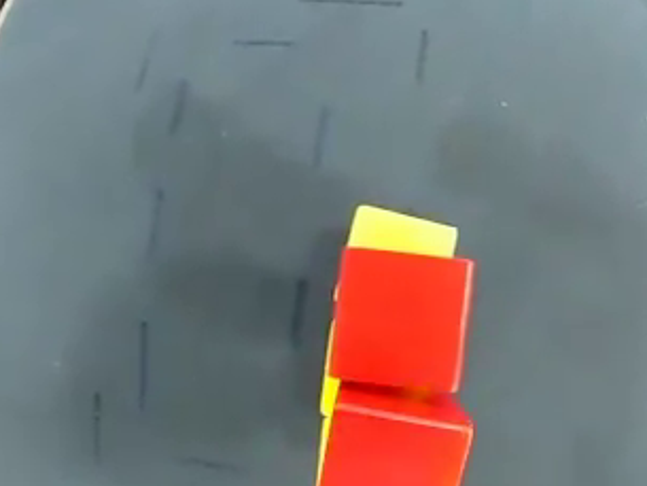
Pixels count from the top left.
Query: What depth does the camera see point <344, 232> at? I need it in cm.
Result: Looks like 22.0 cm.
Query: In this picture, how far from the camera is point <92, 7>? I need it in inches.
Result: It's 10.4 in away.
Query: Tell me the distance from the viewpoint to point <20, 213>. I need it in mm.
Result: Around 248 mm.
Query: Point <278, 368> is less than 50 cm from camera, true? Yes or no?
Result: Yes
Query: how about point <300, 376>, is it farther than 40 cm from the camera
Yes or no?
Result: No
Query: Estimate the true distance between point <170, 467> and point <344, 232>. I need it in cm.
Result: Straight line: 15.9 cm.
